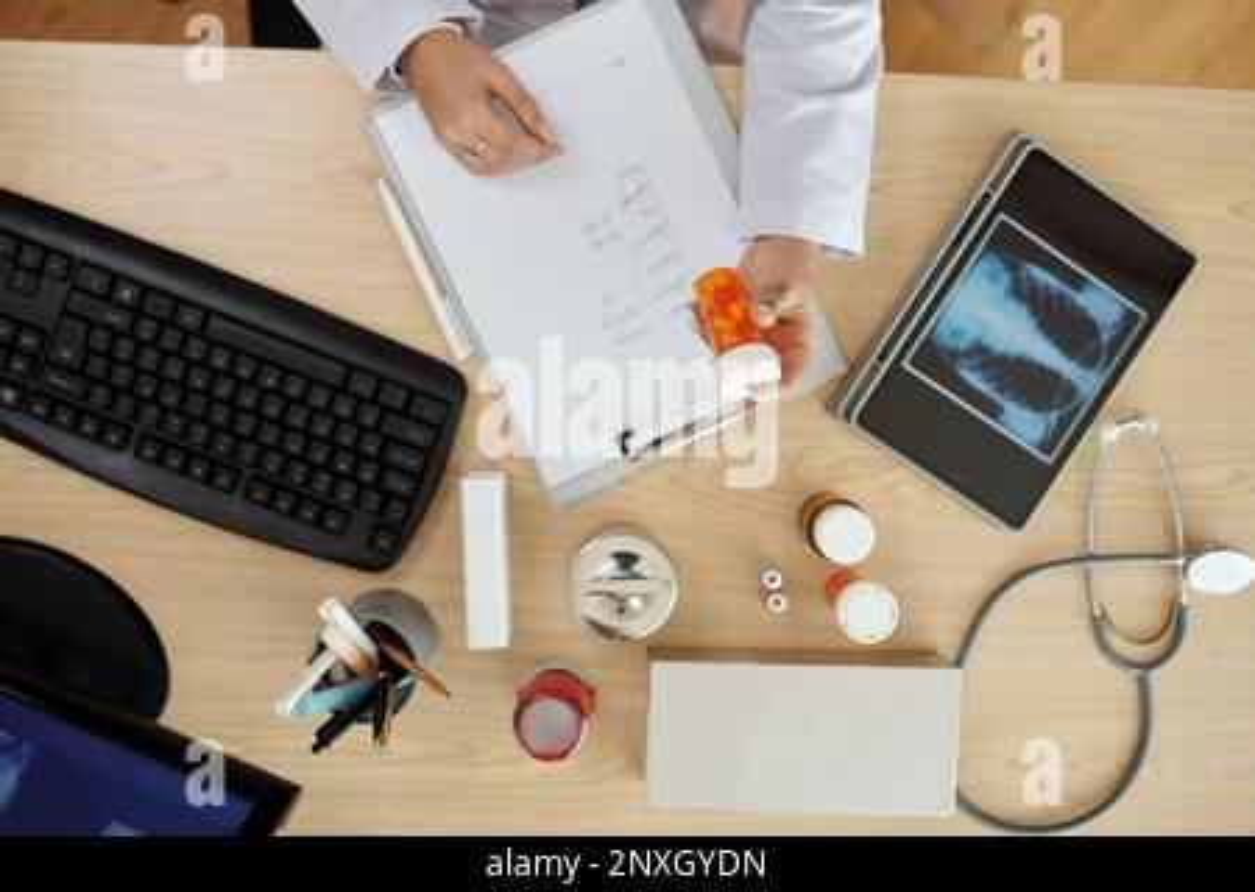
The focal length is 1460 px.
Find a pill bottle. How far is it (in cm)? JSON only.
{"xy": [734, 335], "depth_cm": 91.9}
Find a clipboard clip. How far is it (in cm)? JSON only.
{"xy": [681, 436], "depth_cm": 98.0}
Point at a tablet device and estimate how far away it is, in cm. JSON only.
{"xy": [1016, 333], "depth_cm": 98.2}
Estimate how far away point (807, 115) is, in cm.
96.5
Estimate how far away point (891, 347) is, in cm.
97.9
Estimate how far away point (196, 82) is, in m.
0.966
